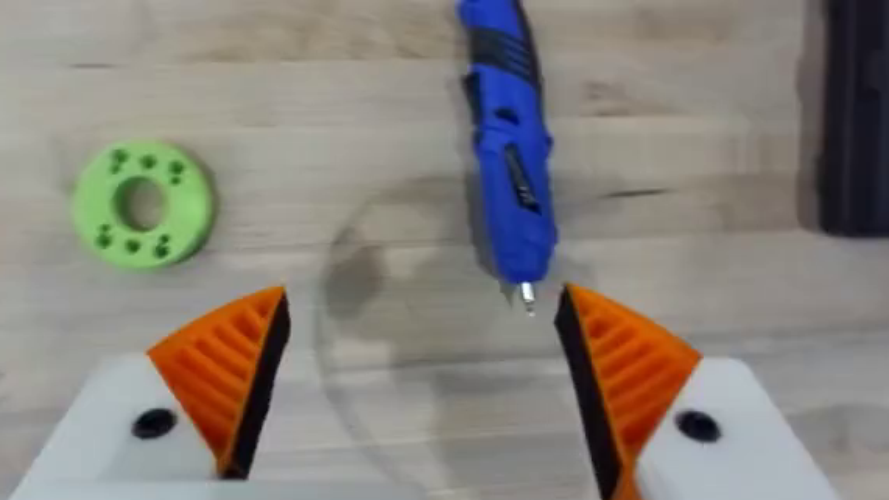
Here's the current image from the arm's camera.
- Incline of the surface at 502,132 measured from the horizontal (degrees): 14 deg
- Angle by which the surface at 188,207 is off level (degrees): 1 deg
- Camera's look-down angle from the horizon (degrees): 83 deg
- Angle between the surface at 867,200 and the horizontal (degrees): 78 deg
